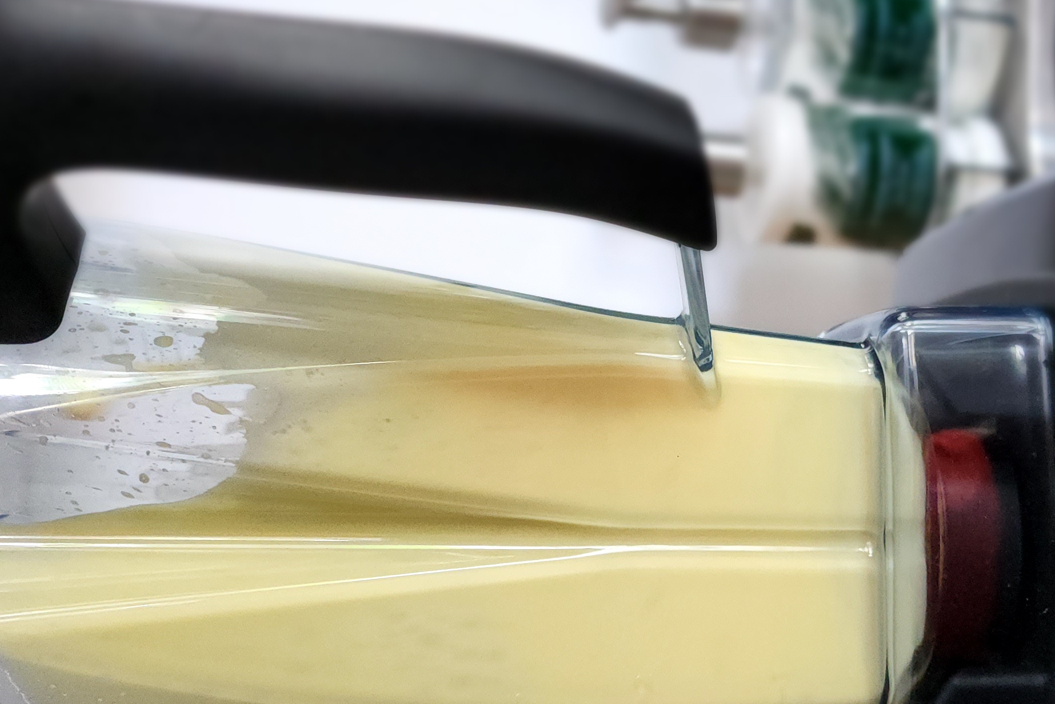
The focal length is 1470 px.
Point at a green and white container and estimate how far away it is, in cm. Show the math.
Position in the image: (850, 30)
Edge pixels: (602, 6), (1010, 46)
Apparent span = sqrt((1010 - 602)**2 + (46 - 6)**2) = 410 px
Real span ~ 18.1 cm
Depth = focal length * real span / apparent span = 1470 * 18.1 / 410 = 64.9 cm
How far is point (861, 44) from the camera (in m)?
0.644
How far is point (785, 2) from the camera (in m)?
0.647
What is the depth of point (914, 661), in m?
0.301
